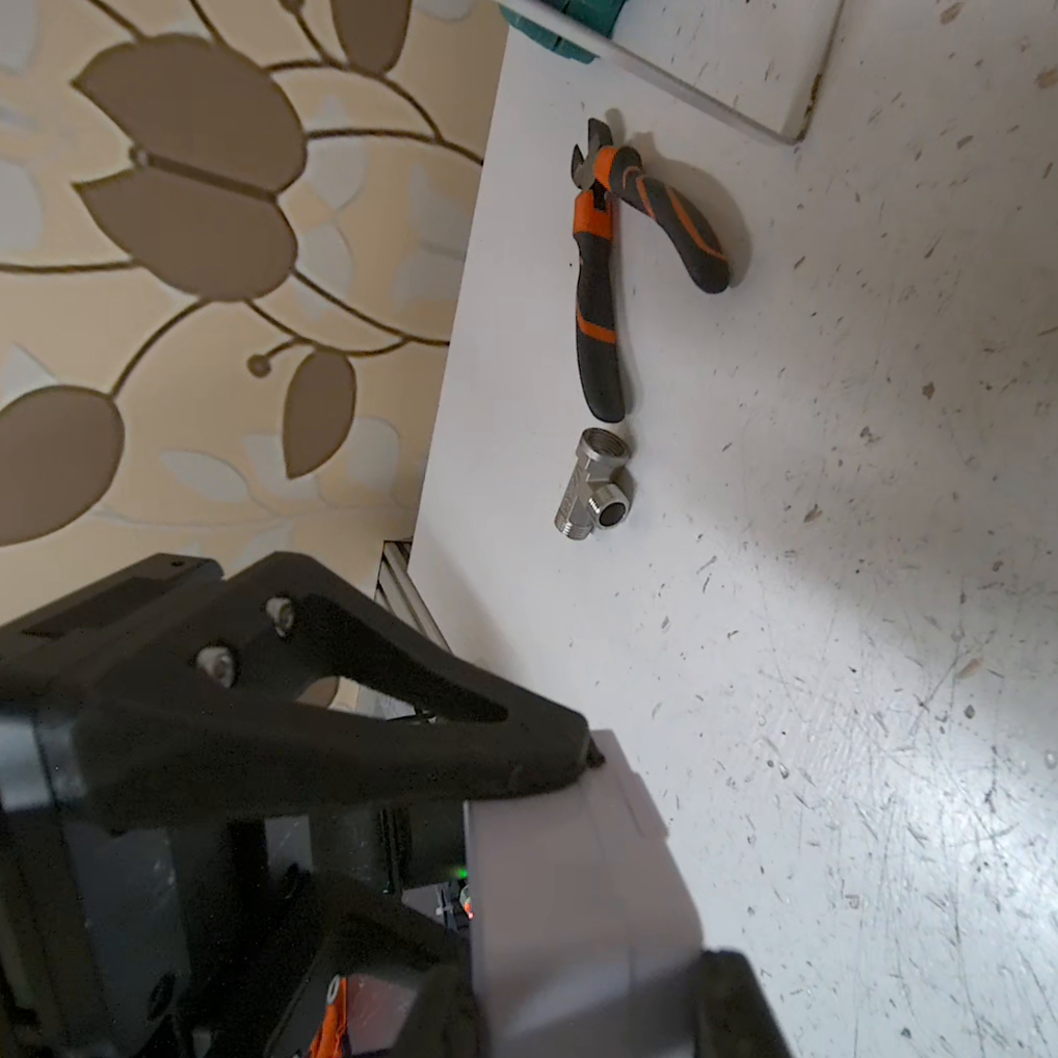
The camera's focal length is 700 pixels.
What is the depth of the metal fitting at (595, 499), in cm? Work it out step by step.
True size ≈ 4.9 cm
Edge pixels: (584, 537), (615, 436)
Size in pixels = √((615 − 584)² + (537 − 436)²) = 106 px
Depth = focal length × true size / size in pixels = 700 × 4.9 / 106 = 32.4 cm
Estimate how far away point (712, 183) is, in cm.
28.9
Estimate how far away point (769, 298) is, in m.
0.264
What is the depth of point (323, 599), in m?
0.142
